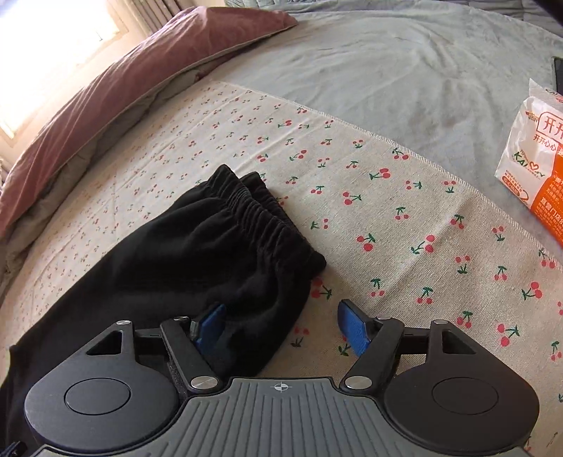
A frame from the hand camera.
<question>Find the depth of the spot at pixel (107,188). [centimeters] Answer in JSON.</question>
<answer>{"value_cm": 40.2}</answer>
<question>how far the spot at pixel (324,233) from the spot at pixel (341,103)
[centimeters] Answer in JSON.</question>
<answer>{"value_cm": 18.6}</answer>
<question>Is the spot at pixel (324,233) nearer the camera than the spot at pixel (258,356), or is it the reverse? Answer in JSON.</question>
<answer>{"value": "spot at pixel (258,356)"}</answer>
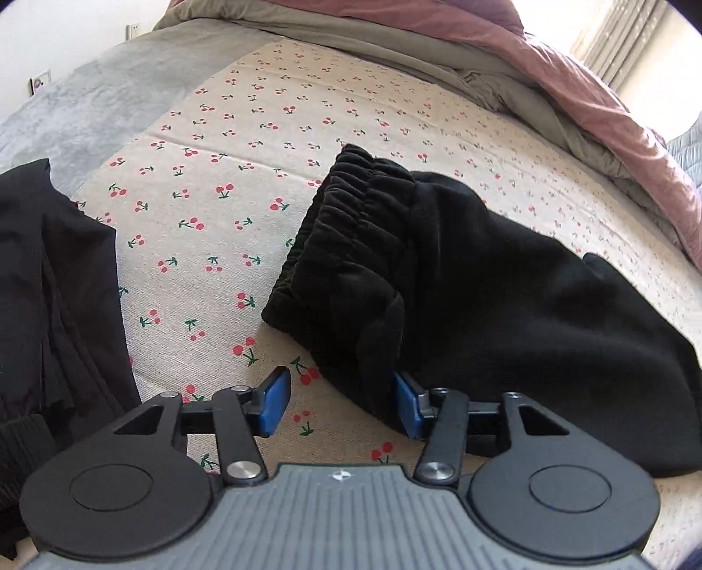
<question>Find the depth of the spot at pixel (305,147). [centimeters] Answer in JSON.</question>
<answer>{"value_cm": 28.1}</answer>
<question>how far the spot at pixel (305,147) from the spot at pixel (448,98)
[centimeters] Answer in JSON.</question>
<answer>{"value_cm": 33.0}</answer>
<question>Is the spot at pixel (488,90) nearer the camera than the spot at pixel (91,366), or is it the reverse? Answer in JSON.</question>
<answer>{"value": "spot at pixel (91,366)"}</answer>
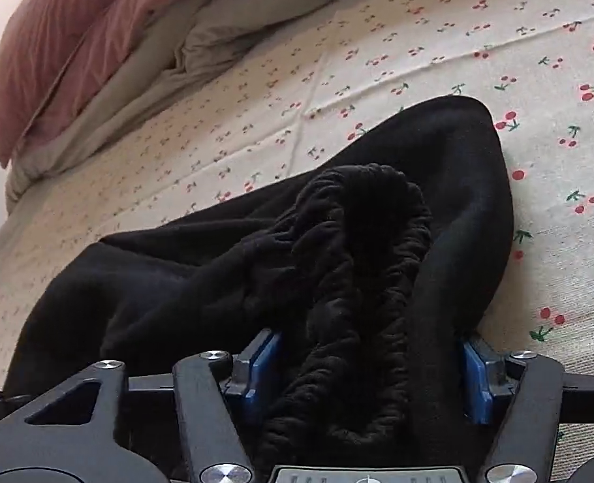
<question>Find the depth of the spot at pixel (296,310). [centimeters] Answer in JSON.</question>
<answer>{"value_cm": 13.8}</answer>
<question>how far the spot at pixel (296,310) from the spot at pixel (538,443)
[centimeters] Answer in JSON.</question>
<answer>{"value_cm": 8.5}</answer>
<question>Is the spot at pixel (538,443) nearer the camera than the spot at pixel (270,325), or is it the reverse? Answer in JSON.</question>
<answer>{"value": "spot at pixel (538,443)"}</answer>
